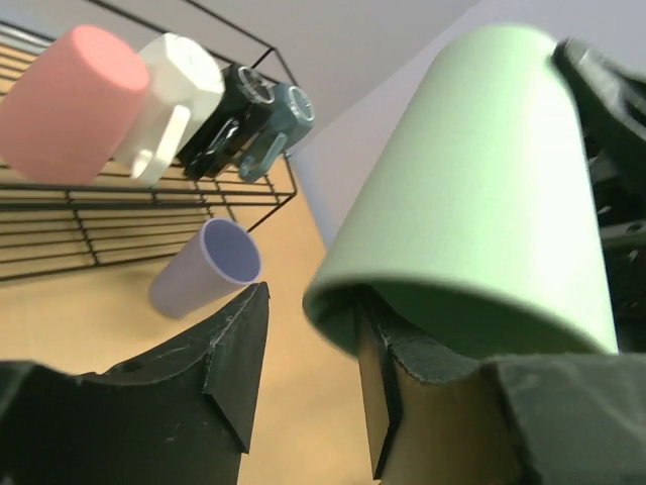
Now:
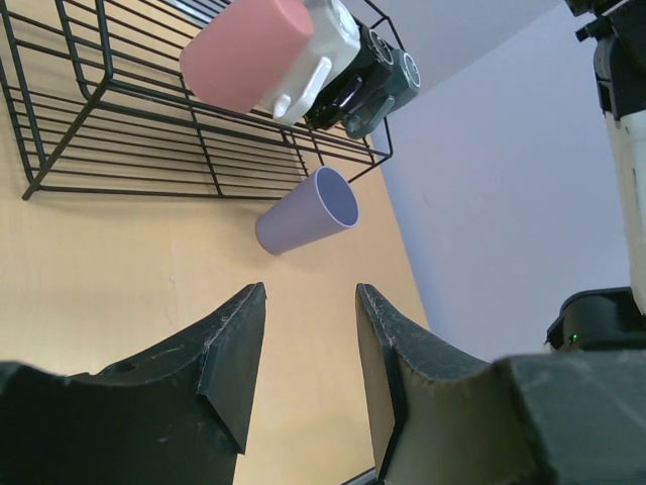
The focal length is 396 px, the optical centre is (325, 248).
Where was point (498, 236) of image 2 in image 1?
hidden
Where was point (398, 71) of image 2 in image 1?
[283, 107]
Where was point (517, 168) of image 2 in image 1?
hidden
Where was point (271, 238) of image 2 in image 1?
[166, 304]
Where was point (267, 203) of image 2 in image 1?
[163, 261]
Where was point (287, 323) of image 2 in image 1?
hidden
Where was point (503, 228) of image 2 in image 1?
hidden
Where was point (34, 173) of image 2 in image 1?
out of view
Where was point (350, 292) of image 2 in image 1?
hidden
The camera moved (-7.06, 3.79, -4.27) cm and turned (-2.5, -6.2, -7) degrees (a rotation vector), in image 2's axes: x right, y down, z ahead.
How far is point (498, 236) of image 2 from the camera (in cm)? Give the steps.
Match in image 1: hidden, so can't triangulate
Depth by eye ≈ 82.0 cm
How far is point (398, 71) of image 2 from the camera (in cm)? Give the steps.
Match in image 1: (283, 107)
Lens distortion: small
Without the rotation = (283, 107) rotated by (2.5, 6.2, 7) degrees = (344, 86)
Shift in x = 344 − 398 = -54 px
Pixels from centre = 344 − 325 = 19 px
Depth = (focal length × move right − pixels from centre × move ahead) / shift = (396 × (-7.06) − 19 × (-4.27)) / (-54) = (-2795.76 − (-81.13)) / (-54) = -2714.63 / (-54) = 50.3 cm
